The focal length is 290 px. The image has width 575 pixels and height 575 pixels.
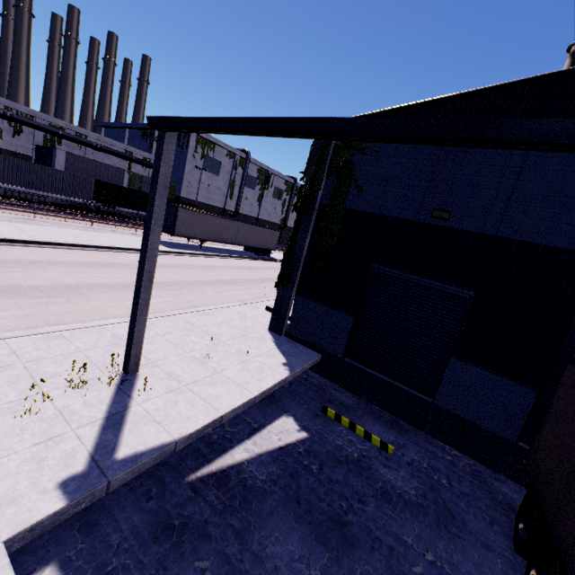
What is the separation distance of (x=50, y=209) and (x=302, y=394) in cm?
3235

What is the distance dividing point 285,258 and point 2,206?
27.3 m

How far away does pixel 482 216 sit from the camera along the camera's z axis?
7719 mm

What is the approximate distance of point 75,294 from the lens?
1088 cm

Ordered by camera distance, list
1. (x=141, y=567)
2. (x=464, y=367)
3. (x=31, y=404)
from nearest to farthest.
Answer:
(x=141, y=567)
(x=31, y=404)
(x=464, y=367)

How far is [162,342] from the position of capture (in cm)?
838

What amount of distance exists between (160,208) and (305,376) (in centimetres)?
775

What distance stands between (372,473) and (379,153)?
902 centimetres

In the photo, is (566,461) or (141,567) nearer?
(141,567)

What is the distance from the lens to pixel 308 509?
528 cm

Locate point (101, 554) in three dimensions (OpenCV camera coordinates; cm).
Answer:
(-241, 347, 373)

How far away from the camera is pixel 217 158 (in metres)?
50.9

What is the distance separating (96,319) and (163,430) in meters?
5.91

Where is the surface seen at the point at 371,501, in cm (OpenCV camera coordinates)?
(172, 439, 589)

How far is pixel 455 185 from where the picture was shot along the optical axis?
316 inches

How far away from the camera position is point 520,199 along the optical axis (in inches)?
287

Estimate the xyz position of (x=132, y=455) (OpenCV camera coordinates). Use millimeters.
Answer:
(-2476, 2677, 4594)

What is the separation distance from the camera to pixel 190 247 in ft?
93.3

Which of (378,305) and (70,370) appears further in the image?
(378,305)

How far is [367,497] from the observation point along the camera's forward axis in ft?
19.6

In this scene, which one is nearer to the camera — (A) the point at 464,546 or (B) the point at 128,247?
(A) the point at 464,546

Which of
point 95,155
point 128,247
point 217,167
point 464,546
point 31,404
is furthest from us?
point 217,167

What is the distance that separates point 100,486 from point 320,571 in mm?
3448
